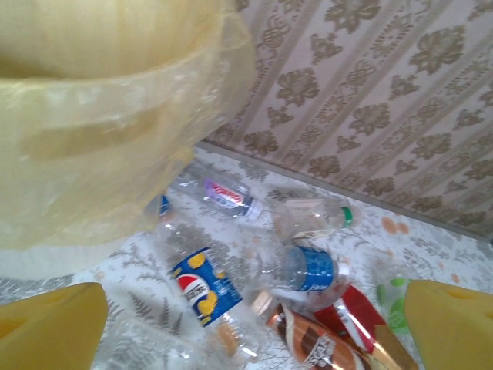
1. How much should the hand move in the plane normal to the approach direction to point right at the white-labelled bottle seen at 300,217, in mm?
Right 77 mm and down 176 mm.
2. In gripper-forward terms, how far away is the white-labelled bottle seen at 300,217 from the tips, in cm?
~32.7 cm.
